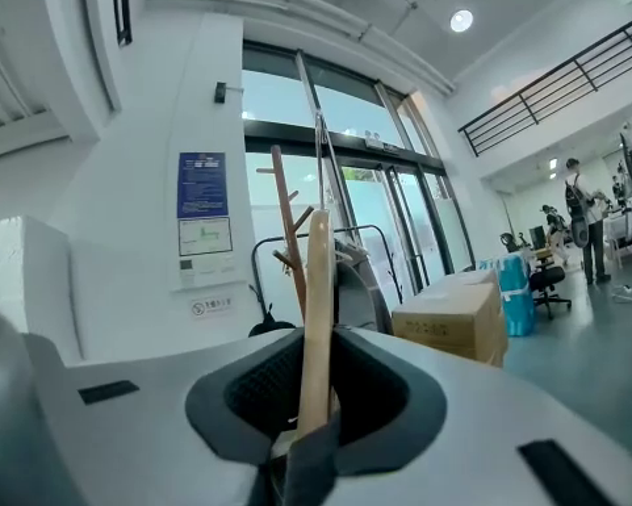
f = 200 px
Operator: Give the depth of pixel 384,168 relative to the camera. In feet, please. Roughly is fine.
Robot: 7 feet
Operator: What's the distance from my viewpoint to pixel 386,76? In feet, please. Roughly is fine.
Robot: 9 feet
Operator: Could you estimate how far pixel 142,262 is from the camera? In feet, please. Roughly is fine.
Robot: 3 feet
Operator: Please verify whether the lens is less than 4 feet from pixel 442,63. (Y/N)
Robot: N
